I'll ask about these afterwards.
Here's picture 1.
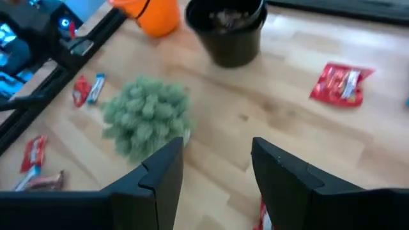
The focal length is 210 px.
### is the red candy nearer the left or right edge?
right

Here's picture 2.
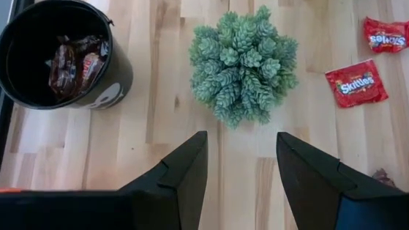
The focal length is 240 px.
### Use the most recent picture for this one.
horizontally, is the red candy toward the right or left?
right

